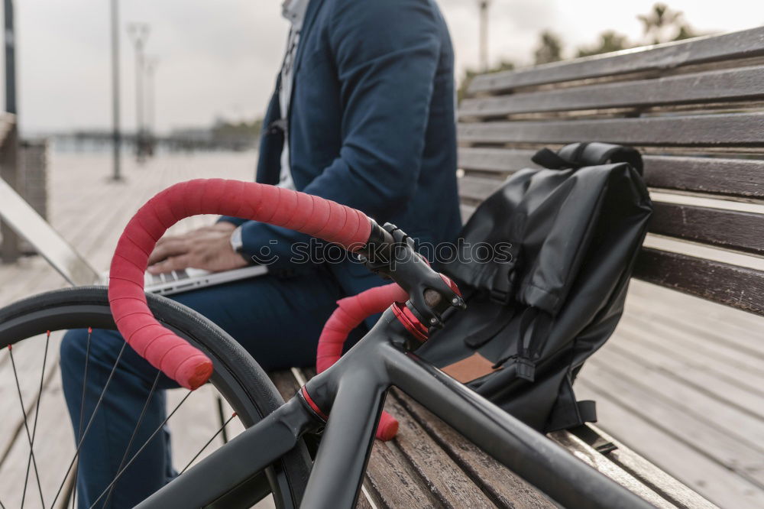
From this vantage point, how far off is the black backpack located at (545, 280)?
124cm
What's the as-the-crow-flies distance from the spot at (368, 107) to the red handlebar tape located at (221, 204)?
56cm
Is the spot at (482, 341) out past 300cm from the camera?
no
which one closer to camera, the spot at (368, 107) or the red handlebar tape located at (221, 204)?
the red handlebar tape located at (221, 204)
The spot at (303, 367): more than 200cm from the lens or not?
no
